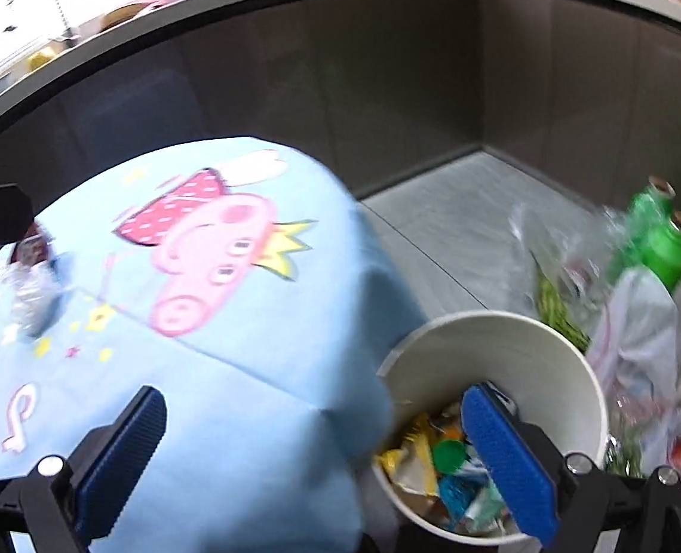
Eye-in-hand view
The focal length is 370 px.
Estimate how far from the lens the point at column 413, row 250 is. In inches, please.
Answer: 42.1
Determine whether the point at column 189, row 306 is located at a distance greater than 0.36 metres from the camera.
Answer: no
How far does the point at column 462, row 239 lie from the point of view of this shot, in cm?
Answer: 107.6
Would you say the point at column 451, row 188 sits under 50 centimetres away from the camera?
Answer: no
